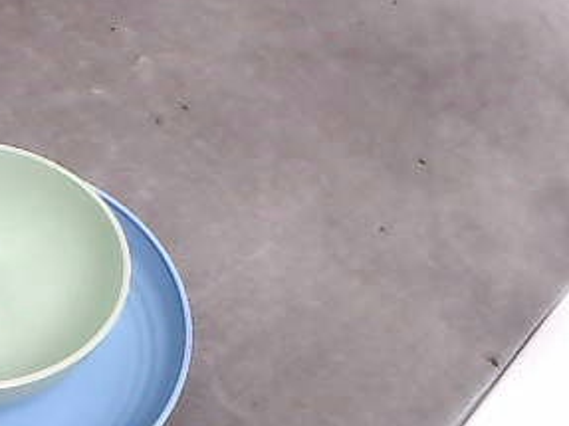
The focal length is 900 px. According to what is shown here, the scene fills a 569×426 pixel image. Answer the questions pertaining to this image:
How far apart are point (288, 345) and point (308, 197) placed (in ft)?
0.381

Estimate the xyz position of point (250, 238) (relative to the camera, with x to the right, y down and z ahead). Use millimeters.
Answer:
(-20, 15, 522)

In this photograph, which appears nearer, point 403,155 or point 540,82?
point 403,155

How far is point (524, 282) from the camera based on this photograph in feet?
1.872

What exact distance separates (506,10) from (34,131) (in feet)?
1.484

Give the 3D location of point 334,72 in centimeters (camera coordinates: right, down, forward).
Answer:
(3.6, -10.2, 66.1)

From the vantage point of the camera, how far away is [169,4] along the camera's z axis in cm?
65.4

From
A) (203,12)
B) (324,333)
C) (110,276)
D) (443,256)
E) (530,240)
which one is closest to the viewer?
(110,276)

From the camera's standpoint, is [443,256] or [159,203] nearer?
[159,203]

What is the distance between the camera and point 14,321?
16.96 inches

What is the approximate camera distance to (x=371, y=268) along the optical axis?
0.536m

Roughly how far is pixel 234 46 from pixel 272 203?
0.150 meters

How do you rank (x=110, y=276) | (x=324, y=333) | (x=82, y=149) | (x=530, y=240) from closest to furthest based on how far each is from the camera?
1. (x=110, y=276)
2. (x=324, y=333)
3. (x=82, y=149)
4. (x=530, y=240)

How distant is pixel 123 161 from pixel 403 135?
20.7cm

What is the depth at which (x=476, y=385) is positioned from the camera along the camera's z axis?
1.642ft

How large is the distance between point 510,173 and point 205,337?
0.937 ft

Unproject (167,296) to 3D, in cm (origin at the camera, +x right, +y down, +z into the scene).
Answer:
(-6.0, 4.2, 45.5)

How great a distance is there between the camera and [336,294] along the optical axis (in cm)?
51.4

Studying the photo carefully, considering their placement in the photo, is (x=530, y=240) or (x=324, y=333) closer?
(x=324, y=333)

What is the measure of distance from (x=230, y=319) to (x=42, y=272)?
10.2 centimetres

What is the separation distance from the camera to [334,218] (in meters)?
0.556

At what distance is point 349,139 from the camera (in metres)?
0.613

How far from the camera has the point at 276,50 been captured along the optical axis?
65.6 centimetres
